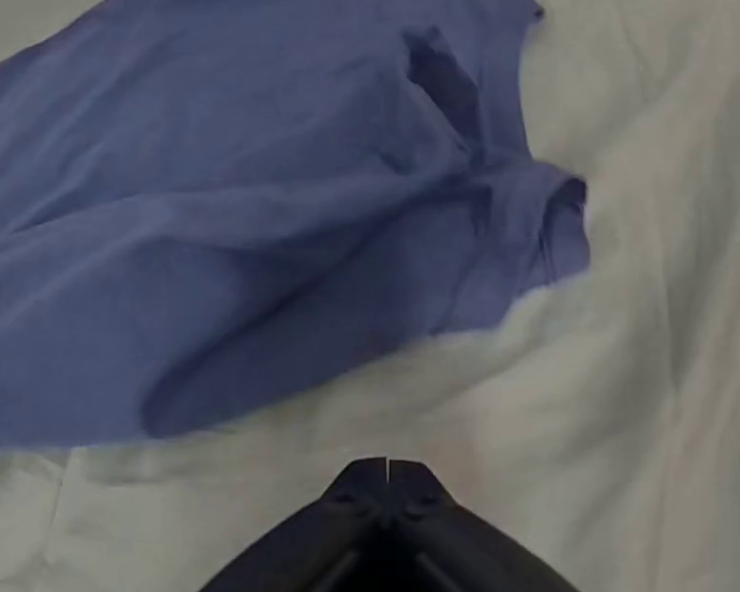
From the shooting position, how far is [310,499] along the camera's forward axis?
17.3 centimetres

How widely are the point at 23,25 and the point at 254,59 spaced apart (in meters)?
0.386

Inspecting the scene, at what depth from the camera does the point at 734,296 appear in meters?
0.163

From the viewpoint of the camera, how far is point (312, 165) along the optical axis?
0.230m

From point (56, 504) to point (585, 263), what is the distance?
0.230 m

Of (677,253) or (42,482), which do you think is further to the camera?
(42,482)

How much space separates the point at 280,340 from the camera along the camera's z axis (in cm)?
19.3

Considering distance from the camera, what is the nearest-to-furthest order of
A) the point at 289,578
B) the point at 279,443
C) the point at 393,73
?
the point at 289,578, the point at 279,443, the point at 393,73

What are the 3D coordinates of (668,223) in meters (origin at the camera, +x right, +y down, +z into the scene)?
(0.111, -0.025, 0.182)

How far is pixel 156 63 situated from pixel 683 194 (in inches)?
11.85

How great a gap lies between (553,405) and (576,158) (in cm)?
10.2

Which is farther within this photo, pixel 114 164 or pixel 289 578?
pixel 114 164

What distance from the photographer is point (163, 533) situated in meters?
0.179

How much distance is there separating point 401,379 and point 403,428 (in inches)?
0.67

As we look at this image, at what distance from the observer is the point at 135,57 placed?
30.9cm

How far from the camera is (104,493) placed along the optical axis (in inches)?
7.54

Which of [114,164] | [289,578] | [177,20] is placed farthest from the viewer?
[177,20]

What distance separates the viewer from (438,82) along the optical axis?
234 mm

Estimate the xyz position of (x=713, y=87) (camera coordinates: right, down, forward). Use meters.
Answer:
(0.157, -0.092, 0.203)

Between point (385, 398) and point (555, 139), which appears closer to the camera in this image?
point (385, 398)

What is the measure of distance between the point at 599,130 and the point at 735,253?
0.077 metres

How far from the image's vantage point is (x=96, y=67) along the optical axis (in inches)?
12.48

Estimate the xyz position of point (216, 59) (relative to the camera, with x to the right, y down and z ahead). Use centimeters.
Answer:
(-9.0, -13.6, 28.9)
